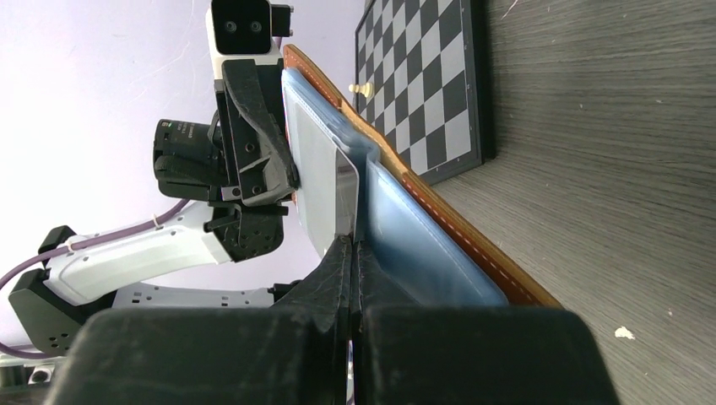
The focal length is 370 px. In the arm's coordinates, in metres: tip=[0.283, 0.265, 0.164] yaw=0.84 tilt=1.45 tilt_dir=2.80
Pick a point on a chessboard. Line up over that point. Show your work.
Chessboard: pixel (421, 37)
Spot straight below the gripper: (620, 260)
Error right in the picture ~ -0.140 m
Error up in the picture ~ 0.248 m
Picture right, in the arm's axes = (cos(yaw), sin(yaw)) = (cos(0.84), sin(0.84)) = (0.667, 0.745)
Picture up, in the arm's axes = (-sin(yaw), cos(yaw)) = (-0.745, 0.667)
Move = error right * picture right + error up * picture up = -0.140 * (0.667, 0.745) + 0.248 * (-0.745, 0.667) = (-0.278, 0.061) m
New position = tip + move = (0.283, 0.265) + (-0.278, 0.061) = (0.005, 0.326) m
Length of the move = sqrt((-0.278)**2 + 0.061**2) = 0.285 m
Lined up before the move (within 0.02 m)? 0.285 >= 0.02, so no
